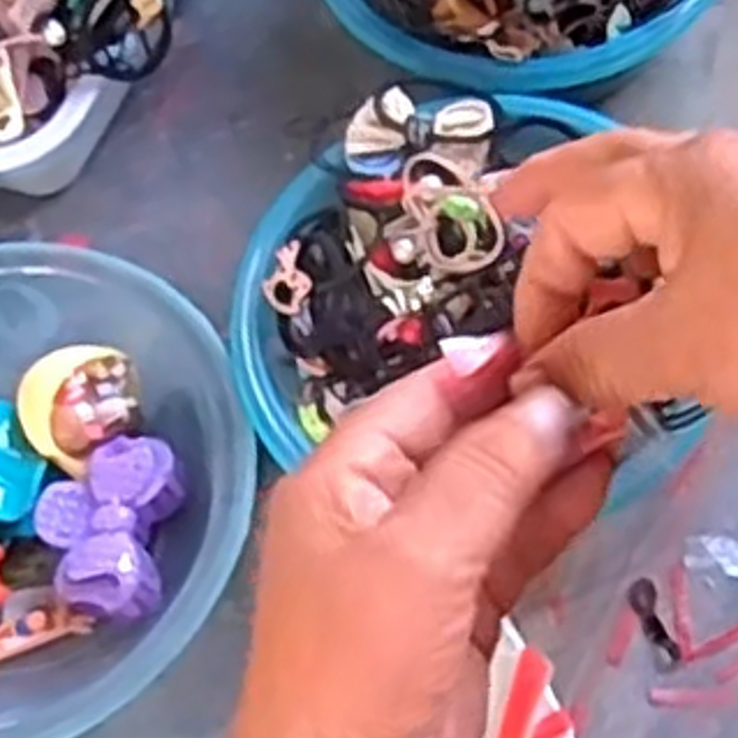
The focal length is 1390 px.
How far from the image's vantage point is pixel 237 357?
64.3cm

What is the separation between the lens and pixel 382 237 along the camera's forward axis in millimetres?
643

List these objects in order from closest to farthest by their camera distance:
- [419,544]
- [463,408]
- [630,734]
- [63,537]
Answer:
[419,544]
[463,408]
[63,537]
[630,734]

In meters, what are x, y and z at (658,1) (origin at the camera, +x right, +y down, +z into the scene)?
(0.150, -0.192, 0.705)

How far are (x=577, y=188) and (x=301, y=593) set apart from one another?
117 mm

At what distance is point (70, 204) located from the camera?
78.7 centimetres

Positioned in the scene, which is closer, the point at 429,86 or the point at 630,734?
the point at 429,86

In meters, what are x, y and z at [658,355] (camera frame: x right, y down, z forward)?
(0.067, -0.003, 0.315)

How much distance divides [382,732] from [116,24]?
1.636 feet

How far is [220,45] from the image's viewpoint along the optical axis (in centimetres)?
82.6

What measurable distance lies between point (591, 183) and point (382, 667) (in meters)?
0.125

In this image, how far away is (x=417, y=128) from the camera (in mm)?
667

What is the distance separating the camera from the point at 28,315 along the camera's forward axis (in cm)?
71.2

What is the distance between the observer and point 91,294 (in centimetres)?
69.6

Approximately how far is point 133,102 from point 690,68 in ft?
1.047

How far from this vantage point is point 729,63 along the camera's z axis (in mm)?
770

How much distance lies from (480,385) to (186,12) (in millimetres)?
552

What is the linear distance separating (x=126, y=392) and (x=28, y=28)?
0.604 ft

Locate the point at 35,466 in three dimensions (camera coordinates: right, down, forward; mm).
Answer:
(-154, 45, 679)

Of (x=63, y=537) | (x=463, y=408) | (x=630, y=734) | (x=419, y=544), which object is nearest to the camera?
(x=419, y=544)

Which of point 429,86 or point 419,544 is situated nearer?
point 419,544

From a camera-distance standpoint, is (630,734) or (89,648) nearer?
(89,648)

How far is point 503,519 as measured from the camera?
12.31 inches
